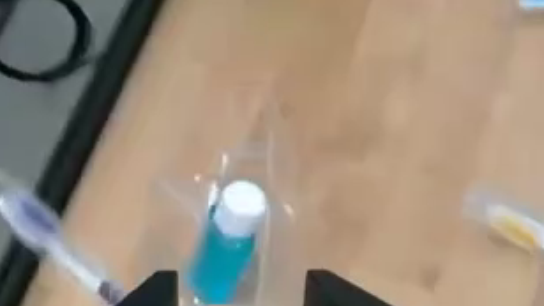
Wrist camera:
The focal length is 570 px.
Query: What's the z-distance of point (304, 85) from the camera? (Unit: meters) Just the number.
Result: 0.401
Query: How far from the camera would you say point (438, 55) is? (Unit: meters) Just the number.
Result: 0.389
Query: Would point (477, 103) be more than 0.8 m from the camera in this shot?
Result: No
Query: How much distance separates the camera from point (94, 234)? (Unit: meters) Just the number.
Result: 0.390
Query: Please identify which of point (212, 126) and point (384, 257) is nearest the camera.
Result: point (384, 257)
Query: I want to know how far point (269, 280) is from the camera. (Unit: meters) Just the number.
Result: 0.353
